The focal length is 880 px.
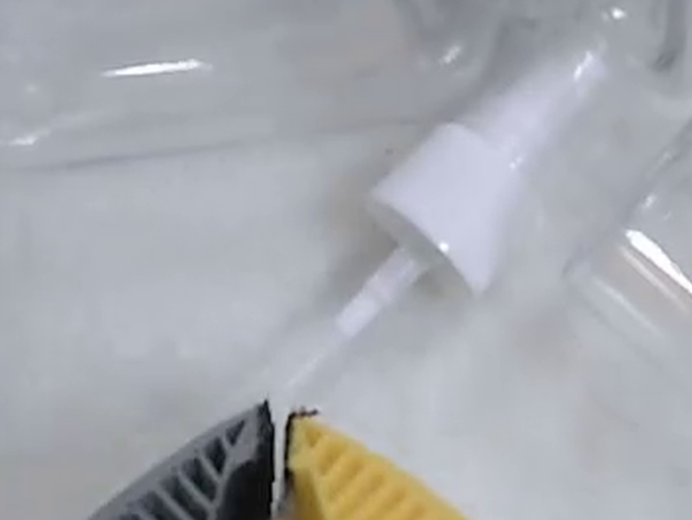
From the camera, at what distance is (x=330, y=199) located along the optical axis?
0.143 m

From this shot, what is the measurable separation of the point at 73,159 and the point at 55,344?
0.103ft

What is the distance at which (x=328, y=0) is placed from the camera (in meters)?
0.149

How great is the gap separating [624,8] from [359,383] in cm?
7.1

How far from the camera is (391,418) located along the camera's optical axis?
0.444ft

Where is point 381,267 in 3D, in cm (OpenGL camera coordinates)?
(0.5, -0.1, -13.6)

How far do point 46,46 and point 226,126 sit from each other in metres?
0.036

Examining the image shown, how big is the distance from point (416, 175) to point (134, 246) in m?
0.050

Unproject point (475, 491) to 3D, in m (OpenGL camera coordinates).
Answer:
(0.019, -0.035, -0.131)

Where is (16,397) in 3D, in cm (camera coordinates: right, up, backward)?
(-5.5, -2.3, -14.6)

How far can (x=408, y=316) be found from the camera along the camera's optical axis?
0.137 meters

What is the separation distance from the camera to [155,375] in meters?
0.143

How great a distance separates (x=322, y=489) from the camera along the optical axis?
114 mm

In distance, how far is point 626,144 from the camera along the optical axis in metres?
0.137

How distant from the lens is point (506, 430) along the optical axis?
0.434ft

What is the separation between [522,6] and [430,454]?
0.236 ft

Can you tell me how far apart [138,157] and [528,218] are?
65 millimetres

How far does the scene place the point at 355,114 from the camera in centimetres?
14.5
